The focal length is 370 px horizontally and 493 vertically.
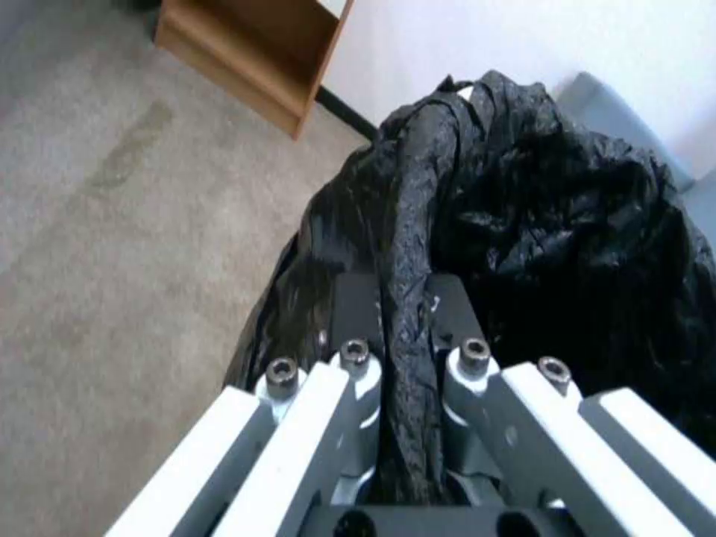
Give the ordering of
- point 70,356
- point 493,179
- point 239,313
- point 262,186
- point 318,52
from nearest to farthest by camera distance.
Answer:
point 493,179
point 70,356
point 239,313
point 262,186
point 318,52

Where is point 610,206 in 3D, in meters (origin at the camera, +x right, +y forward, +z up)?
(0.138, 0.197, 0.025)

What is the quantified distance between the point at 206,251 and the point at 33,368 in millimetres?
268

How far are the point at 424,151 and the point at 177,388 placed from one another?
0.448 meters

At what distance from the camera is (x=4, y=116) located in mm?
536

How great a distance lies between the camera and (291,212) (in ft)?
2.709

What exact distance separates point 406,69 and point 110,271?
107.3 cm

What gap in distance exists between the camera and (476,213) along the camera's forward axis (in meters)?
0.180

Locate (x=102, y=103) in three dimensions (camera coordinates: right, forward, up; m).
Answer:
(-0.478, 0.671, 0.229)

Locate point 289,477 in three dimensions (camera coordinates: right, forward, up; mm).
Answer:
(-10, 55, -24)

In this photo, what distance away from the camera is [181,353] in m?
0.492

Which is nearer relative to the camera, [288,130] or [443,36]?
[288,130]

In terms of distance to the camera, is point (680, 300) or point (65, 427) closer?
point (680, 300)

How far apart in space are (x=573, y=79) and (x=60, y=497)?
1600 millimetres

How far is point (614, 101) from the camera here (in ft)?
4.014

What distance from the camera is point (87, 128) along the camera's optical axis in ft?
2.019

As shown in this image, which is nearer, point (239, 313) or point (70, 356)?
point (70, 356)

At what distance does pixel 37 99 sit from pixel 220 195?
0.301 meters

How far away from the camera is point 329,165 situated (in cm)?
107.6

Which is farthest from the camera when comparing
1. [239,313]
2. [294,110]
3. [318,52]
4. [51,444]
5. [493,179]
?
[318,52]

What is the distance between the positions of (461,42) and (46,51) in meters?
1.133

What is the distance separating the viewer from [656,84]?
4.399ft

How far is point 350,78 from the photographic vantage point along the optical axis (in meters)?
1.281
